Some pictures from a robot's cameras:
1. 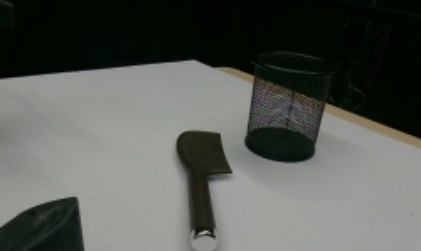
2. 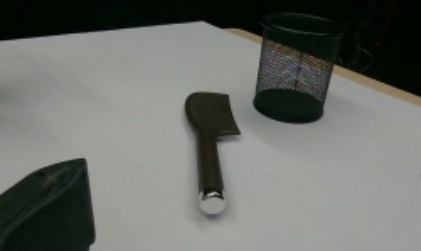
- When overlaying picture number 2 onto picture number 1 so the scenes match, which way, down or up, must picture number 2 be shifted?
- Down
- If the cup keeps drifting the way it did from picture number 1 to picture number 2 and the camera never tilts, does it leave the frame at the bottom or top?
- Top
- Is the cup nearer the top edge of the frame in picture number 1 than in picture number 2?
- No
